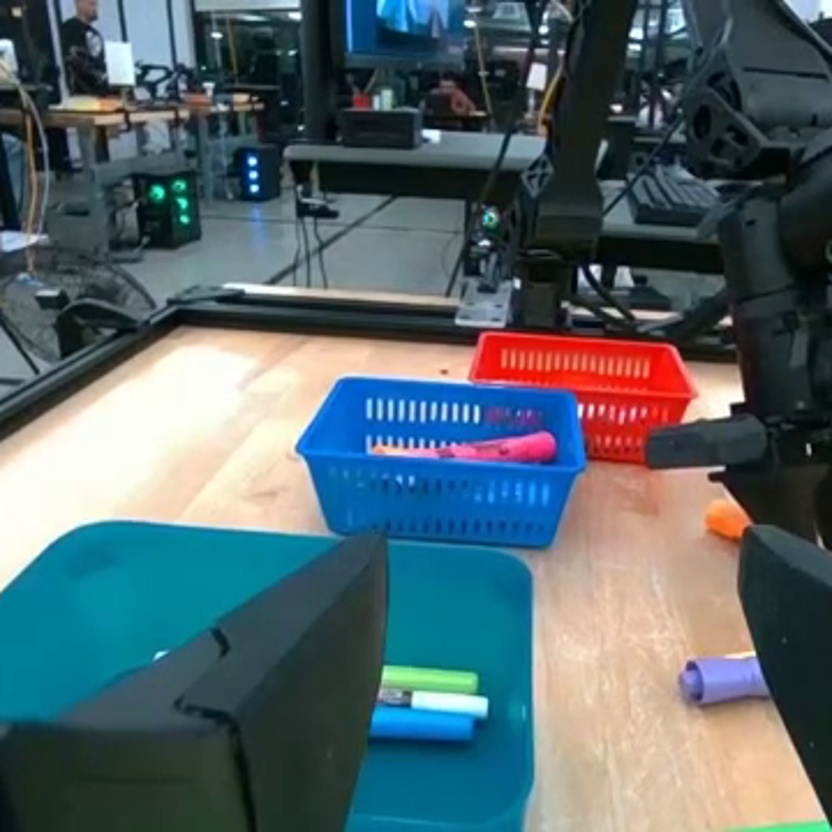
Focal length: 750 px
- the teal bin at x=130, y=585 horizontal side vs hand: left
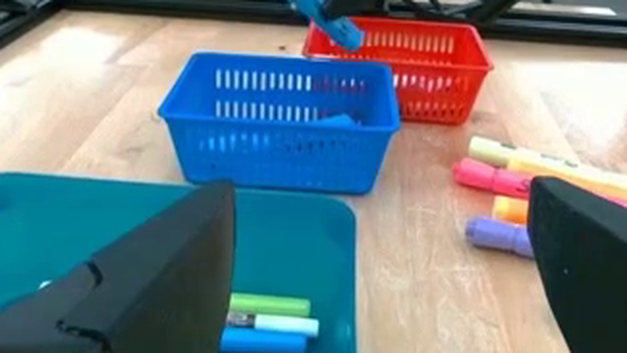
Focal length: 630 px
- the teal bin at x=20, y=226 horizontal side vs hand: left
